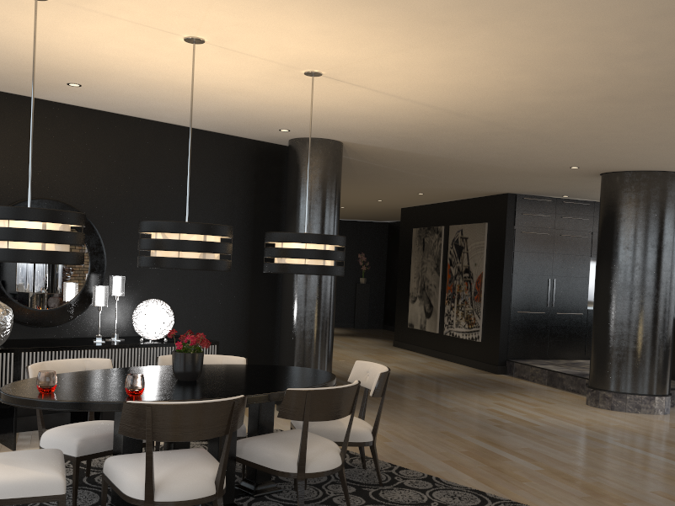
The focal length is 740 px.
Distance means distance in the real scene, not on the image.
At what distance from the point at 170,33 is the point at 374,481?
10.3 feet

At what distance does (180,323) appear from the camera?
704cm

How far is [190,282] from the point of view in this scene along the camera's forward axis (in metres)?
7.11

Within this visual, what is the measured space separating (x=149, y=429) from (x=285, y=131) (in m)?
4.21

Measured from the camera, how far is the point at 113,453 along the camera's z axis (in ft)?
13.4

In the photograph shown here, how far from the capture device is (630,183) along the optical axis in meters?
8.48

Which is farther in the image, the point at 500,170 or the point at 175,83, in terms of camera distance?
the point at 500,170

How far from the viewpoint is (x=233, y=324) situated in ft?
24.4

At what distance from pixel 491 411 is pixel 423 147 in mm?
2931

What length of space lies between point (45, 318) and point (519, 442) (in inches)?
166

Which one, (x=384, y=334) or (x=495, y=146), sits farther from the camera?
(x=384, y=334)

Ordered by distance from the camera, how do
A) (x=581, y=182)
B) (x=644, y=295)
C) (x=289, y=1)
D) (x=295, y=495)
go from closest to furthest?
1. (x=289, y=1)
2. (x=295, y=495)
3. (x=644, y=295)
4. (x=581, y=182)

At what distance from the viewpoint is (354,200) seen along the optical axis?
1369 centimetres

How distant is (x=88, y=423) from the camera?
449 cm

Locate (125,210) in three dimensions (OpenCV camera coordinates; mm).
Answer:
(-1891, -380, 6652)

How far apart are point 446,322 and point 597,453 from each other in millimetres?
6421

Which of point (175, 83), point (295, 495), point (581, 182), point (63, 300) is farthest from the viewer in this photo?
point (581, 182)

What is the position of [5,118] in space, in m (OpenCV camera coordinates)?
(-2.63, -1.06, 5.96)

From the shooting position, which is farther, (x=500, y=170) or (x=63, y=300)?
(x=500, y=170)

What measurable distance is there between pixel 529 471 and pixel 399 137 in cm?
328

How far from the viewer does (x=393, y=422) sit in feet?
23.5

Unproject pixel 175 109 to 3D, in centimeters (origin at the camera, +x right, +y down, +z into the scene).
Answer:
(-136, -120, 634)

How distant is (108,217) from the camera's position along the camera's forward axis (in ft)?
21.5
